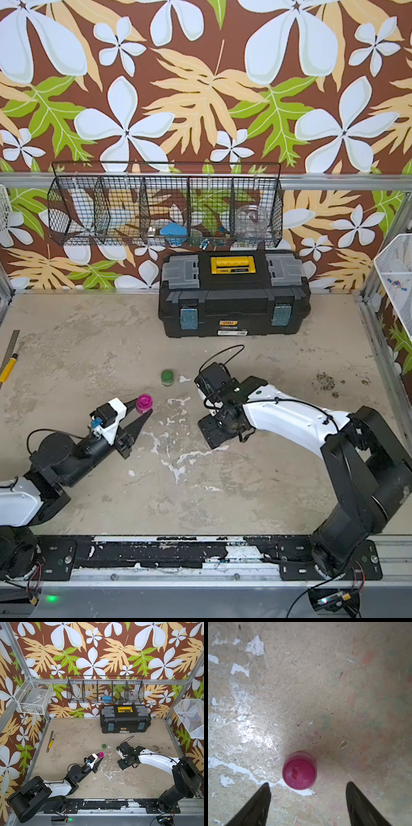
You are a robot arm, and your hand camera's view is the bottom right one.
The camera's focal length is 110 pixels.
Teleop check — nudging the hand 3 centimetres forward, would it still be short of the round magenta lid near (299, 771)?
No
